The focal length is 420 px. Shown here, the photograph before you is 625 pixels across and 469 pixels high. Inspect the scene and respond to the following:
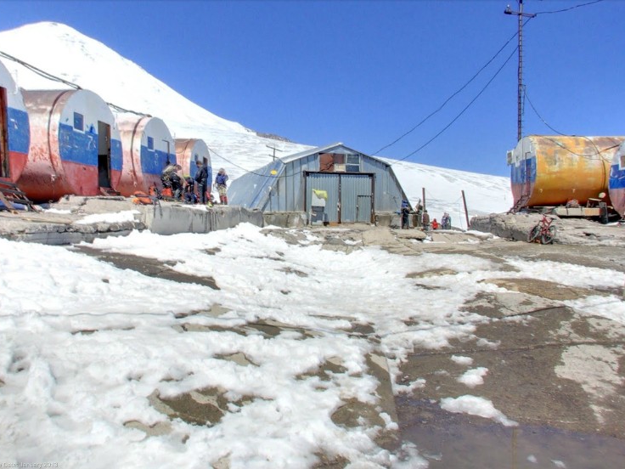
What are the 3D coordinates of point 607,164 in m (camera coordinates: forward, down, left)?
(16.14, -2.79, -11.79)

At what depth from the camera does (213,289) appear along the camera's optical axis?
486 cm

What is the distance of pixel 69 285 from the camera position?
380cm

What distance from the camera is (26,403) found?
205 centimetres

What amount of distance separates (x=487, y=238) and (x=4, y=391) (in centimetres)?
1535

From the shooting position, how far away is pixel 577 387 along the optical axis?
2.90 m

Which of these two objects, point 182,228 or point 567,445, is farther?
point 182,228

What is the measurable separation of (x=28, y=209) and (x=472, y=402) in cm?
829

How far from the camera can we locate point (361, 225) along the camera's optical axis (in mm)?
19915

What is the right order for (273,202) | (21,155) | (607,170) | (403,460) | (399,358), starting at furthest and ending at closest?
(273,202) > (607,170) > (21,155) > (399,358) > (403,460)

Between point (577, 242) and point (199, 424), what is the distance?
1275 cm

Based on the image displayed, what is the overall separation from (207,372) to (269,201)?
18341 millimetres

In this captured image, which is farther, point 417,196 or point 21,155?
point 417,196

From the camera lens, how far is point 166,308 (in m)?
3.68

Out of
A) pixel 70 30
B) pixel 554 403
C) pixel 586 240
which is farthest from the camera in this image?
pixel 70 30

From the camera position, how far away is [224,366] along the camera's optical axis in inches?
108

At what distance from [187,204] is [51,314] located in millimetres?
8460

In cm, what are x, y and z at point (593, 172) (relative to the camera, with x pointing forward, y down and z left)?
(1612, -245, -1117)

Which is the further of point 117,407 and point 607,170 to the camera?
point 607,170

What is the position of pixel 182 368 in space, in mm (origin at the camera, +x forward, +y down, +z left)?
(2619, 818, 786)

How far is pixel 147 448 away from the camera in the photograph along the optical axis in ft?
6.17

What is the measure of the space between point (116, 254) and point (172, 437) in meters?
4.35

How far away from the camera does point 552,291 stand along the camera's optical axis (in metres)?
5.44
